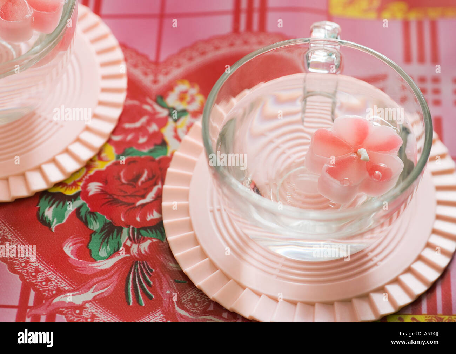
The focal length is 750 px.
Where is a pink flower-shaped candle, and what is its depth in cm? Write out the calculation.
Position in the image: (355, 159)
Edges: (304, 165), (396, 154)
Size in pixels = √((396 − 304)² + (165 − 154)²) = 93 px
True size ≈ 3.9 cm
Distance = focal length × true size ÷ size in pixels = 750 × 3.9 ÷ 93 = 31.5 cm
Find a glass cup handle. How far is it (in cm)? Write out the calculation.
Position in the image: (322, 65)
Edges: (304, 123), (327, 21)
Size in pixels = √((327 − 304)² + (123 − 21)²) = 105 px
True size ≈ 4.7 cm
Distance = focal length × true size ÷ size in pixels = 750 × 4.7 ÷ 105 = 33.6 cm
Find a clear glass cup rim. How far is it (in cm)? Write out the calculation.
Position in the image: (320, 212)
Edges: (203, 134), (431, 145)
Size in pixels = √((431 − 203)² + (145 − 134)²) = 228 px
True size ≈ 8.9 cm
Distance = focal length × true size ÷ size in pixels = 750 × 8.9 ÷ 228 = 29.3 cm
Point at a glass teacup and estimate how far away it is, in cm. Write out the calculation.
Position in the image: (284, 134)
Edges: (268, 247), (350, 43)
Size in pixels = √((350 − 268)² + (247 − 43)²) = 220 px
True size ≈ 9.8 cm
Distance = focal length × true size ÷ size in pixels = 750 × 9.8 ÷ 220 = 33.4 cm
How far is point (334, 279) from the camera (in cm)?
31.7
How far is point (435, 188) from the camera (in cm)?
33.9
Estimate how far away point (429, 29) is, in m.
0.40
